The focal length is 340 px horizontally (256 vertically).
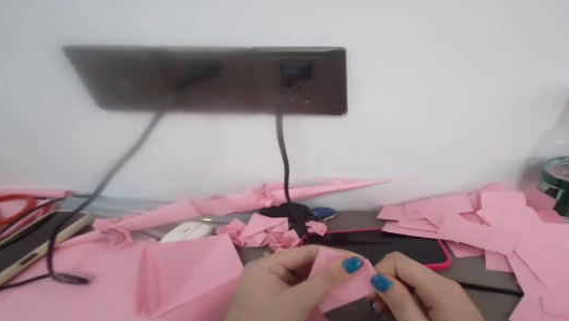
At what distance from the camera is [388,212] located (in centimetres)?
40.7

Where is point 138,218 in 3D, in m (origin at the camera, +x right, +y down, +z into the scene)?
(-0.164, 0.087, 0.438)

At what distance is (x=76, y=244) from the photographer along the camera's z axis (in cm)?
43.0

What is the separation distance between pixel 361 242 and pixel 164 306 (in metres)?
0.227

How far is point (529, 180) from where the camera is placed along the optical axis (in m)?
0.322

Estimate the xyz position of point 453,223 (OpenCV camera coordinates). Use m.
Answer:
(0.185, 0.092, 0.349)

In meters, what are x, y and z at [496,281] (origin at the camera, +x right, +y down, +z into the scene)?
(0.194, 0.147, 0.292)

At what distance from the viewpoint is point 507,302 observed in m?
0.272

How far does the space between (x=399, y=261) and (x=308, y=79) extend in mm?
211

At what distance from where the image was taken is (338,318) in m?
0.288

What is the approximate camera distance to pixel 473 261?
318mm

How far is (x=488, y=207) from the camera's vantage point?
1.104 ft

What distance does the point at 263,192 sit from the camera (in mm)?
389

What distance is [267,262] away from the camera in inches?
10.41

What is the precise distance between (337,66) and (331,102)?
44mm

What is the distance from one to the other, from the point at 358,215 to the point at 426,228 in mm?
89

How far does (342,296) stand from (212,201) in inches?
8.49
